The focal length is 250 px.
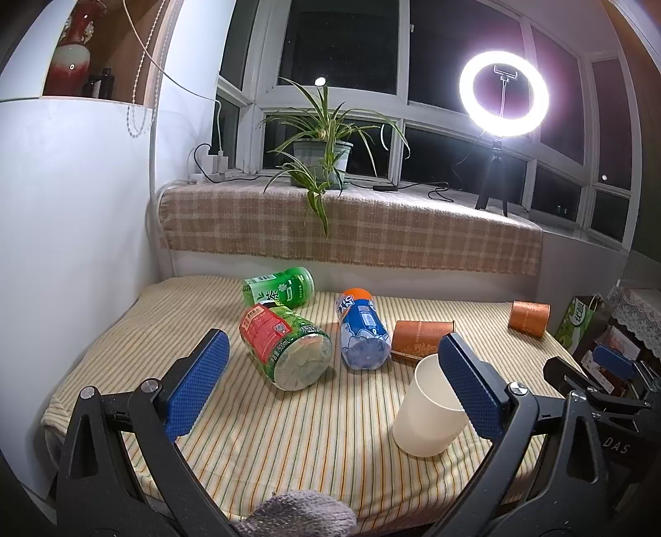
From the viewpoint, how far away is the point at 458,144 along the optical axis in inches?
44.69

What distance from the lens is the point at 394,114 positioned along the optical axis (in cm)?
105.8

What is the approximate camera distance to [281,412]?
0.246 m

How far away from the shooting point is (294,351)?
25.3cm

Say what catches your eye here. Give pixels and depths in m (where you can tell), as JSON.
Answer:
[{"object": "cream cup", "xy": [426, 413], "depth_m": 0.173}, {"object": "plaid-covered sill", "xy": [351, 227], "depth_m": 0.493}, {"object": "potted plant", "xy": [322, 157]}, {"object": "ring light", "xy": [504, 99]}]

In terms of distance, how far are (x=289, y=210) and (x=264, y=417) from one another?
36.5 centimetres

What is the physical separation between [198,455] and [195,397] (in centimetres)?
19.2

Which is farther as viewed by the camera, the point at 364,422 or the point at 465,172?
the point at 465,172

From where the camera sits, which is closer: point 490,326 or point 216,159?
point 490,326

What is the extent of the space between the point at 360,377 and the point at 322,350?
76 mm

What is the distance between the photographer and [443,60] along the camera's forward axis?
3.076ft

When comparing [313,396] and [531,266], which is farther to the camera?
[531,266]

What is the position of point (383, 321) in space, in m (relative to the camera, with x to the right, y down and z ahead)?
(0.095, 0.106, 0.444)

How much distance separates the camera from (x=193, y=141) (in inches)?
23.26

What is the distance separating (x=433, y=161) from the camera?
1176 mm

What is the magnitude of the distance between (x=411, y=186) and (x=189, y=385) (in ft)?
4.160

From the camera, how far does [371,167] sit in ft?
3.952

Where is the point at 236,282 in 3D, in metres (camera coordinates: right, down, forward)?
(-0.204, 0.043, 0.522)
